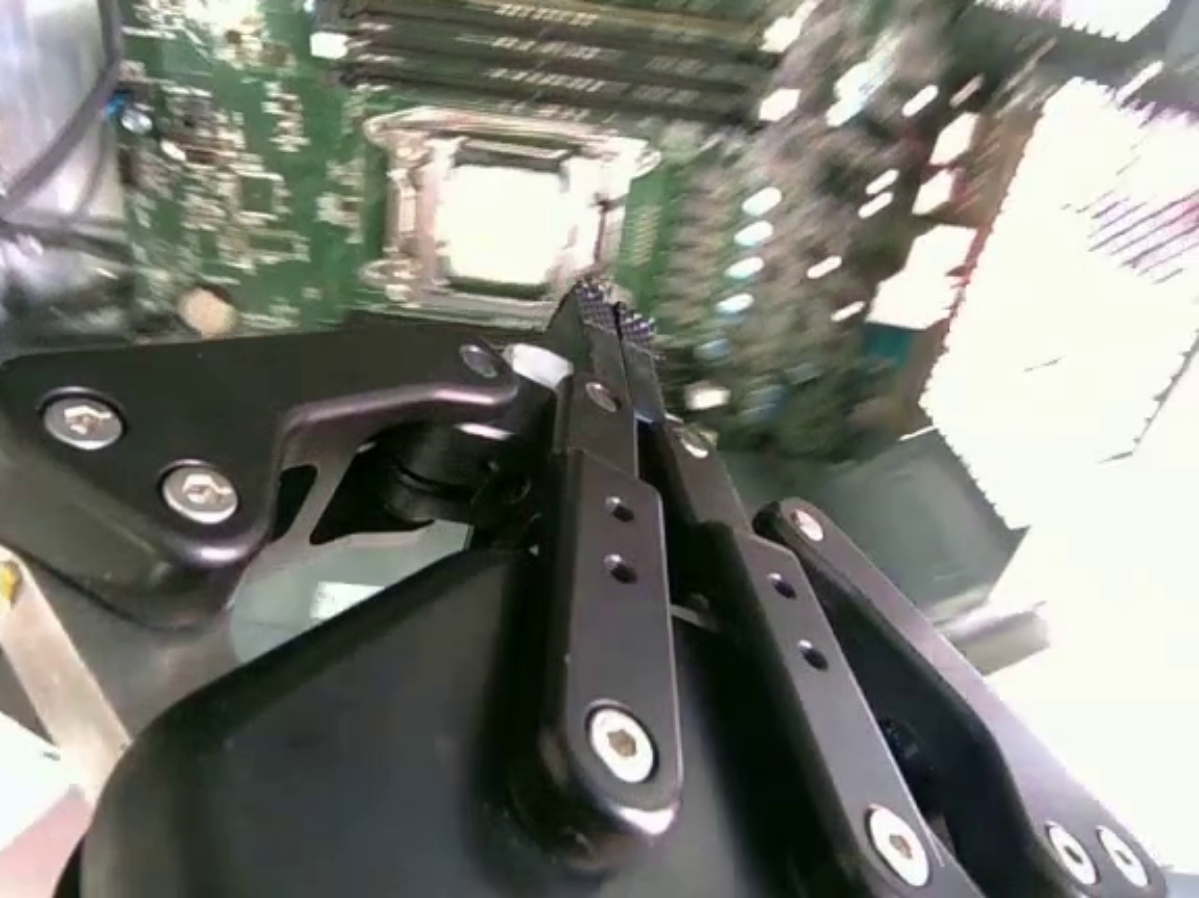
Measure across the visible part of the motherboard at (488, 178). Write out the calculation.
True size ~ 29.2 cm
Edge pixels: (121, 178), (927, 178)
Apparent size = 927 - 121 = 806 px
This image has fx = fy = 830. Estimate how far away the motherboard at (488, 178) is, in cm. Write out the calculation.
Distance from the camera = focal length * true size / apparent size = 830 * 29.2 / 806 = 30.1 cm
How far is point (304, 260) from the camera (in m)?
0.320
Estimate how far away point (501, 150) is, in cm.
29.0
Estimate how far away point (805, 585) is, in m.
0.094
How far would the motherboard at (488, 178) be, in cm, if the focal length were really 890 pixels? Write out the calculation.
Distance from the camera = focal length * true size / apparent size = 890 * 29.2 / 806 = 32.2 cm
